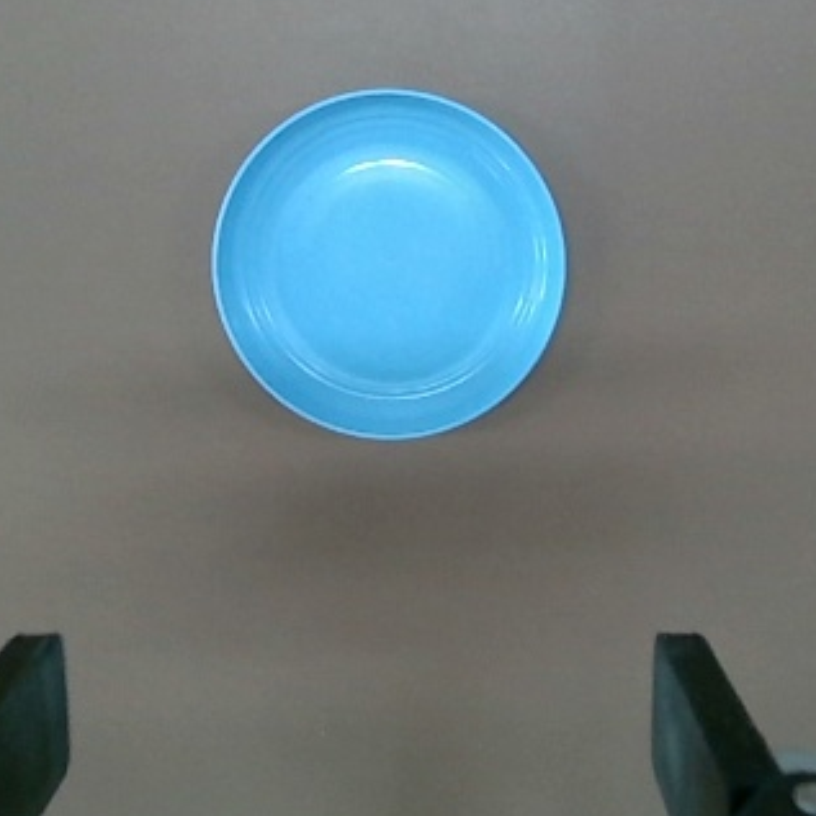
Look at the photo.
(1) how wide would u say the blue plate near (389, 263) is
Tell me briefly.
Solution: I'd put it at 19.8 cm.
